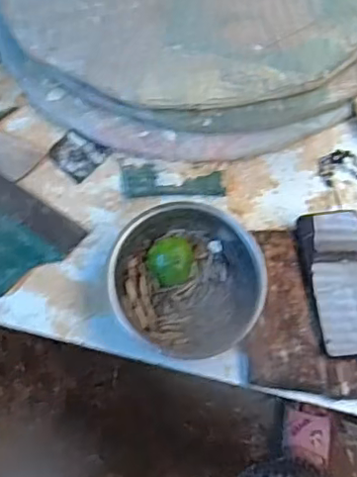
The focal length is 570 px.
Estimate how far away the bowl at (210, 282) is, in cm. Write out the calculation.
Endpoints: (107, 280), (267, 280)
Real size ≈ 18.0 cm
Size in the image = 267 − 107 = 160 px
Distance = focal length × real size ÷ size in the image = 570 × 18.0 ÷ 160 = 64.1 cm
